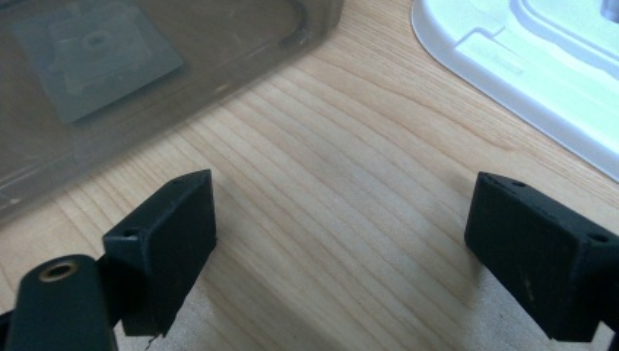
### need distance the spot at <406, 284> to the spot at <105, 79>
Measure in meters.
0.140

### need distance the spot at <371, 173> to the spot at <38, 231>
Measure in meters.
0.112

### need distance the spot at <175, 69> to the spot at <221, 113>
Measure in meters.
0.032

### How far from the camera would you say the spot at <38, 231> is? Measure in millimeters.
102

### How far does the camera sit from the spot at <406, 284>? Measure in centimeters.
9.4

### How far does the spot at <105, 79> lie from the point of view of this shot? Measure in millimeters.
132

